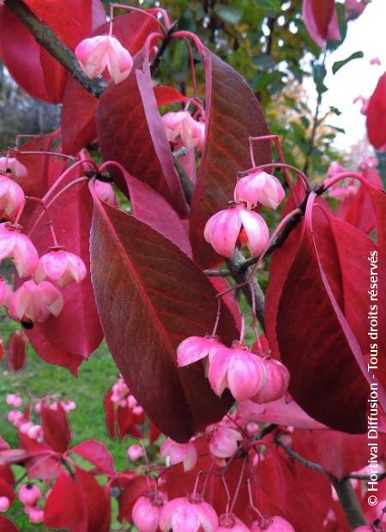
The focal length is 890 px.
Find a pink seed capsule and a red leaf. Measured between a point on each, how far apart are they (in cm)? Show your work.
Pink seed capsule: pixel (237, 231), depth ≈ 24.2 cm
Red leaf: pixel (154, 320), depth ≈ 24.6 cm
Difference across the image ≈ 3.3 cm
Depth difference = 24.6 - 24.2 = 0.4 cm
Distance = √(difference across the image² + depth difference²) = √(3.3² + 0.4²) = 3.3 cm
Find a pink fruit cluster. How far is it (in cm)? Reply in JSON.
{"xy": [236, 369], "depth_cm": 24.1}
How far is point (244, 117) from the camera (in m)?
0.267
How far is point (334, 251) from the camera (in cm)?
26.3
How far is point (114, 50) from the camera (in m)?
0.283
